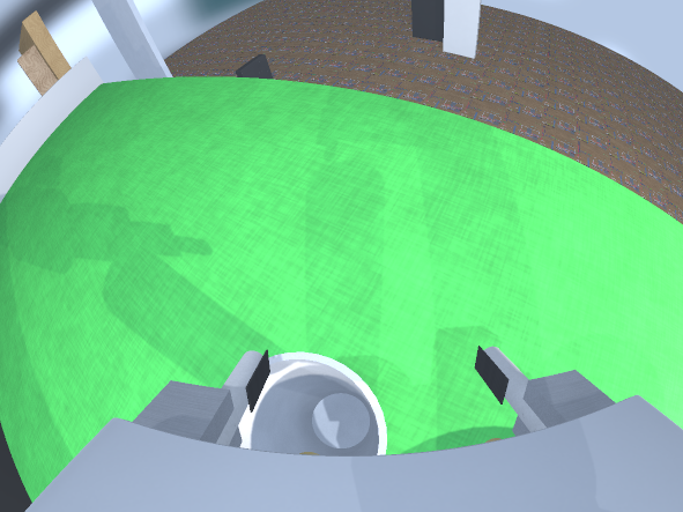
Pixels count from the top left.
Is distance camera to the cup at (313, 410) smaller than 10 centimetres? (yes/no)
No
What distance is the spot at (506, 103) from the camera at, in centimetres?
Somewhere near 153.2 centimetres.
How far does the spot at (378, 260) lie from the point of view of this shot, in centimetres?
Approximately 25.1 centimetres.
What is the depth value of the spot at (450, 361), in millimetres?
The camera is 203 millimetres from the spot at (450, 361).
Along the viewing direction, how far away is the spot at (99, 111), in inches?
24.2 inches, roughly.
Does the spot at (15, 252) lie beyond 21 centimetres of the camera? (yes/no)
Yes
